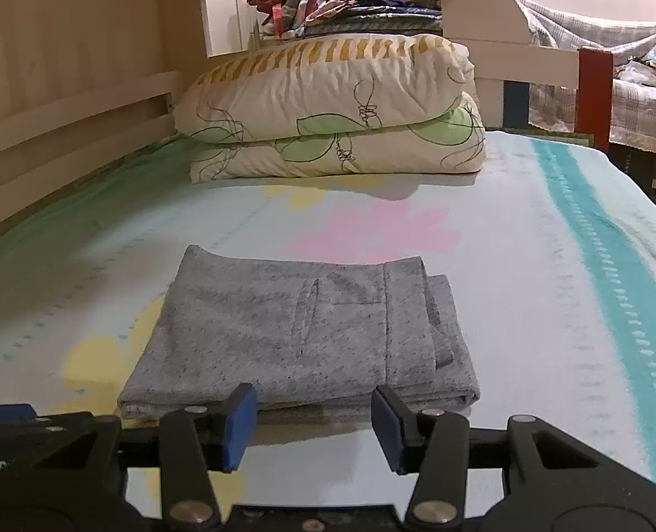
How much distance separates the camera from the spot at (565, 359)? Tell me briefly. Approximately 12.6 inches.
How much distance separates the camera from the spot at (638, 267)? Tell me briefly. Approximately 17.2 inches.
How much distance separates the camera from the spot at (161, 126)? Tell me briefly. Approximately 44.5 inches.
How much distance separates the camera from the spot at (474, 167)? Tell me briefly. Approximately 29.0 inches.
